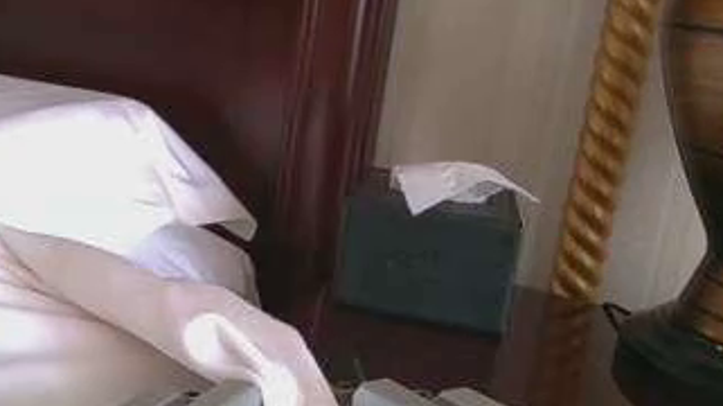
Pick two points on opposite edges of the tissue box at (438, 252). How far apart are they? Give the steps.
Physical span ≈ 11.3 cm
Edges: (344, 237), (515, 266)
Apparent span = √((515 - 344)² + (266 - 237)²) = 173 px
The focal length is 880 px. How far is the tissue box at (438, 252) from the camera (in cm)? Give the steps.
Depth = focal length × physical span / apparent span = 880 × 11.3 / 173 = 57.5 cm
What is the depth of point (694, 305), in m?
0.547
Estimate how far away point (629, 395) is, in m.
0.527
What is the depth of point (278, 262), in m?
0.861
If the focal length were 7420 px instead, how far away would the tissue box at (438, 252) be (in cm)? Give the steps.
Depth = focal length × physical span / apparent span = 7420 × 11.3 / 173 = 484.7 cm
